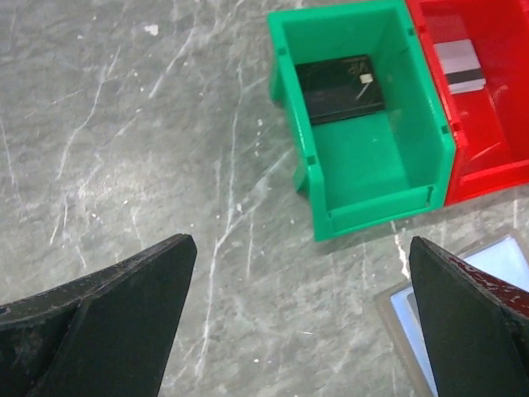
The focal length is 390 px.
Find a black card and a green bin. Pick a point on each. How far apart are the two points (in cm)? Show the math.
Black card: pixel (341, 87), depth ≈ 38.2 cm
Green bin: pixel (372, 169), depth ≈ 37.8 cm
Gap across the image ≈ 8.5 cm
Depth gap = 38.2 − 37.8 = 0.4 cm
Distance = √(gap across the image² + depth gap²) = √(8.5² + 0.4²) = 8.5 cm
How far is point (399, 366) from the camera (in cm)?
34.5
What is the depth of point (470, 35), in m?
0.414
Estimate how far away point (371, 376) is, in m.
0.339
